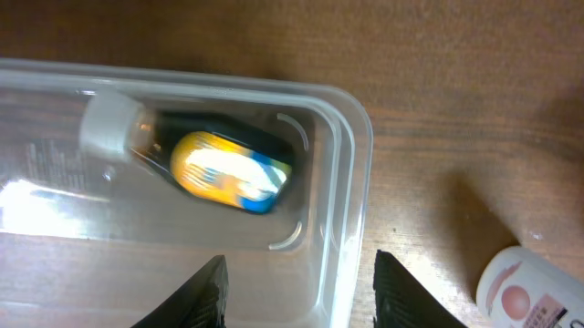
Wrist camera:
Which horizontal and vertical shift centers the end effector on the white bottle at pixel (530, 296) in inches? Answer: right by 6.0 inches; down by 3.3 inches
How far is the container at pixel (108, 238) from where the fingertips are in inches? Answer: 7.7 inches
How far forward of the tool tip is the white bottle at pixel (530, 296), along the tool axis in inches? Answer: 2.5 inches
